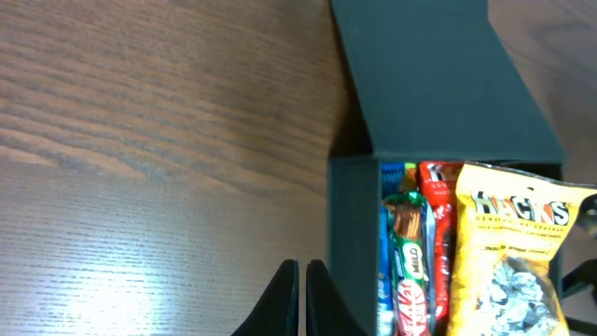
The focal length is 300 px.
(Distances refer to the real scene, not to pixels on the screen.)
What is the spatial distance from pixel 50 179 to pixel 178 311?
0.450 ft

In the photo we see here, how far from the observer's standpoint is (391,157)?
21.4 cm

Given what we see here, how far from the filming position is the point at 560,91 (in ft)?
1.274

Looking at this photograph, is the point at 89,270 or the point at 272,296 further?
the point at 89,270

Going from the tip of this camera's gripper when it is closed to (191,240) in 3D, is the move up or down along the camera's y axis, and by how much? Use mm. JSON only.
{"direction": "down", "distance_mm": 25}

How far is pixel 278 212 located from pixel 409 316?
0.444 feet

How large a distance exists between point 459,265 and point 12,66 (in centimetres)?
37.0

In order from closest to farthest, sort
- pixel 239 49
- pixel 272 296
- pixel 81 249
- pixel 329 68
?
pixel 272 296, pixel 81 249, pixel 239 49, pixel 329 68

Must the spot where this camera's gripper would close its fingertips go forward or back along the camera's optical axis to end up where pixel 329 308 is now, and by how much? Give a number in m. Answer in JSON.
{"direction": "back", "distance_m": 0.032}

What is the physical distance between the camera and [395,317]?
0.827 ft

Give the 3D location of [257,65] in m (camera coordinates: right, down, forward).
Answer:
(-0.038, -0.089, 0.263)

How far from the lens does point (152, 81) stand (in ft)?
0.774

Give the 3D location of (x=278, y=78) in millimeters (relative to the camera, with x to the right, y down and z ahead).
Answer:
(-20, -80, 269)

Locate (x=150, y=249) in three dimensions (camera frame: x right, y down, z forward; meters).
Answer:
(-0.118, 0.064, 0.236)

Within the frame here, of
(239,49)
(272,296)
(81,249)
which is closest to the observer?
(272,296)

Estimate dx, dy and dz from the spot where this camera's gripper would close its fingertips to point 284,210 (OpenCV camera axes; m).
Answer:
(-0.014, 0.004, 0.176)

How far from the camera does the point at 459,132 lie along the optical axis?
245mm

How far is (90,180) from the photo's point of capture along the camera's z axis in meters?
0.223

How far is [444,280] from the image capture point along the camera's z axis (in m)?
0.267

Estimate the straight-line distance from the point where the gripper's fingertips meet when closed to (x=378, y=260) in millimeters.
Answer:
141

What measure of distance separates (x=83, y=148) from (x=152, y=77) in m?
0.074

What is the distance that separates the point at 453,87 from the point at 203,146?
226mm

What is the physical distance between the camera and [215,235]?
0.252m

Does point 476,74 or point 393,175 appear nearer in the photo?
point 393,175

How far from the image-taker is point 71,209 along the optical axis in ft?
0.719

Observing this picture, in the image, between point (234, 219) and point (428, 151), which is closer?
point (428, 151)

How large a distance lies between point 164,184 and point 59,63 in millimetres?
113
